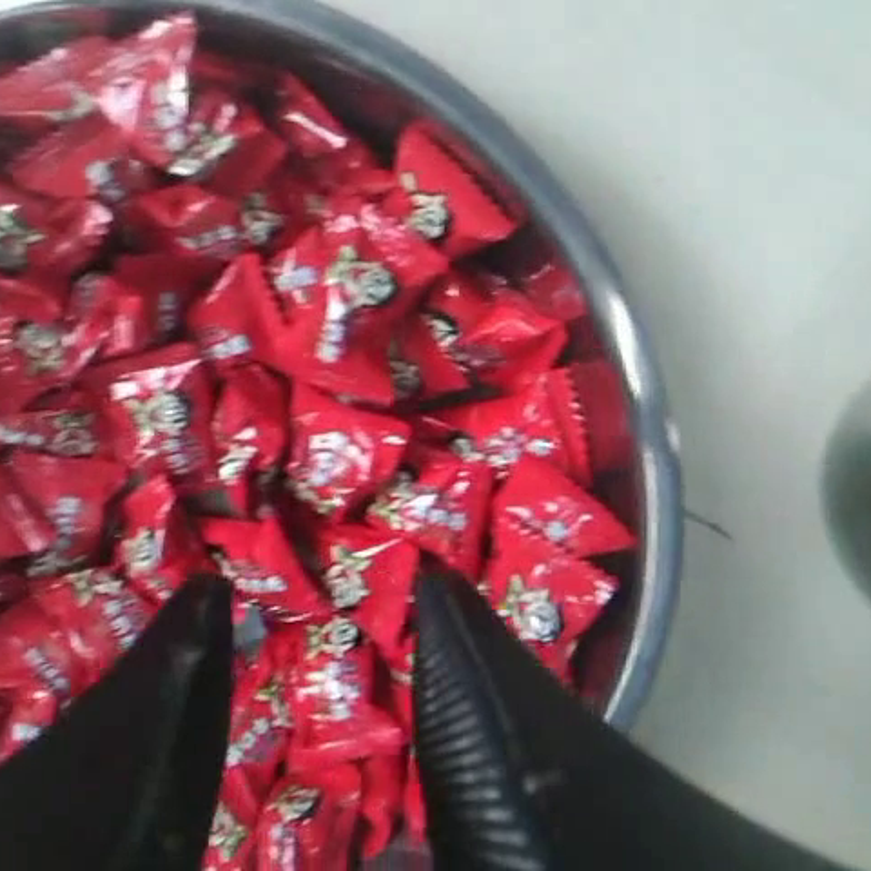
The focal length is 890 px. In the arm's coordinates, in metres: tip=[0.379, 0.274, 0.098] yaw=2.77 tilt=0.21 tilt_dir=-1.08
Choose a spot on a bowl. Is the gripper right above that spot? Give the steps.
Bowl: at (362, 71)
Where the gripper would land: (385, 449)
Error right in the image ≈ -0.006 m
Error up in the image ≈ 0.082 m
Image right, in the arm's axes = (cos(yaw), sin(yaw)) = (cos(2.77), sin(2.77)) = (-0.932, 0.363)
Image up, in the arm's axes = (-sin(yaw), cos(yaw)) = (-0.363, -0.932)
Move = error right · image right + error up · image up = -0.006 · (-0.932, 0.363) + 0.082 · (-0.363, -0.932) = (-0.024, -0.079) m
Goal = tip + move = (0.379, 0.274) + (-0.024, -0.079) = (0.355, 0.195) m
Distance to move = √((-0.024)² + (-0.079)²) = 0.083 m
Lined up (within 0.02 m)? 0.083 ≥ 0.02, so no
